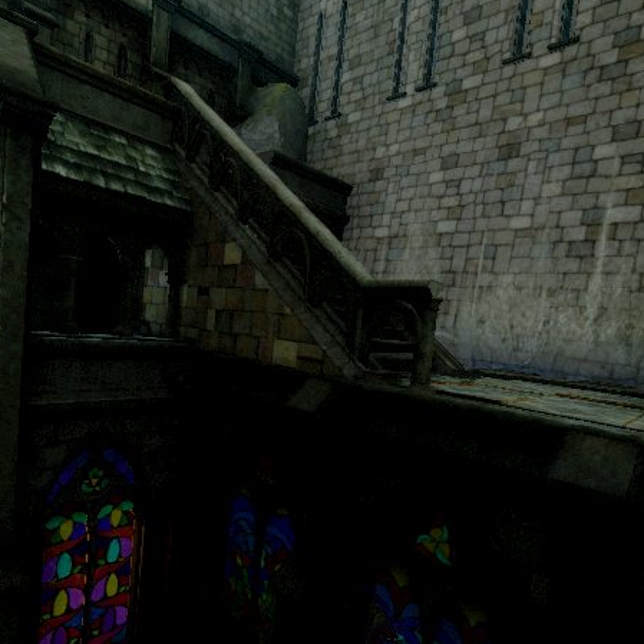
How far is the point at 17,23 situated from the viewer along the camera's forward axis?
711 centimetres

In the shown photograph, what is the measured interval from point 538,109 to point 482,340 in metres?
5.21

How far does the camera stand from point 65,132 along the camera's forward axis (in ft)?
24.4

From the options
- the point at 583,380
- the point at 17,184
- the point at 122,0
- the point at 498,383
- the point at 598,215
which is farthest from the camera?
the point at 122,0

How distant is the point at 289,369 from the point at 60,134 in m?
5.30

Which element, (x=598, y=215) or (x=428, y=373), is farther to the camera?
(x=598, y=215)

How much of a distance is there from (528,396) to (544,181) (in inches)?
236

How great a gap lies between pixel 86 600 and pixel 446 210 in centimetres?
1119

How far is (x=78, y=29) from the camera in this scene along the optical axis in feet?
36.0

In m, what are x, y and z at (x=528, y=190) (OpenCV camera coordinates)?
(4.46, -2.82, 10.51)

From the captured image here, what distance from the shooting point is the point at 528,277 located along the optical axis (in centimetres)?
1012

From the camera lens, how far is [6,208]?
5938 millimetres

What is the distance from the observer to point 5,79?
6.07m

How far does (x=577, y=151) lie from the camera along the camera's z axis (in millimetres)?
10025

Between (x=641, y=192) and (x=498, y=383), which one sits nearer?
(x=498, y=383)

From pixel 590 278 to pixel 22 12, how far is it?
1290cm

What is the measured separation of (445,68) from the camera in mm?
12480

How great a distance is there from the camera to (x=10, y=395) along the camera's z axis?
6.04 m

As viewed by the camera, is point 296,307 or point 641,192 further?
point 641,192

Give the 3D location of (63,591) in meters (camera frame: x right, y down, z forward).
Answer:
(-7.24, 7.57, 11.96)

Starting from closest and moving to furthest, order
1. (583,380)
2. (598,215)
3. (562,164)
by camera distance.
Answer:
(583,380) → (598,215) → (562,164)

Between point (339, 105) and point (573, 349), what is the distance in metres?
10.1

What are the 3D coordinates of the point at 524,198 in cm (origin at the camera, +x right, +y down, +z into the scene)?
(438, -265, 1052)
